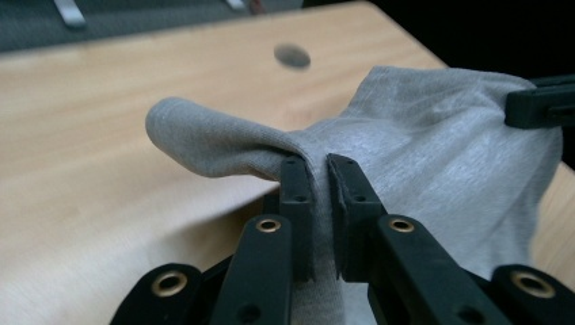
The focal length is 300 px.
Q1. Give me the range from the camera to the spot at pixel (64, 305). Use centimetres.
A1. The camera is 17.9 cm from the spot at pixel (64, 305).

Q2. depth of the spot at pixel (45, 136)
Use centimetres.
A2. Roughly 23.6 cm from the viewpoint.

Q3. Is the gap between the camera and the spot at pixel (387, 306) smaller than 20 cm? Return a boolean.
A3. True

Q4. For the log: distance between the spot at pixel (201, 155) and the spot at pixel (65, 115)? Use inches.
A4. Straight line: 7.5 in.

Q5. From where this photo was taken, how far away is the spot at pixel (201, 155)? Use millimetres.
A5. It's 139 mm away.

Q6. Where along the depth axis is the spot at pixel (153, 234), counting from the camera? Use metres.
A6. Roughly 0.216 m.

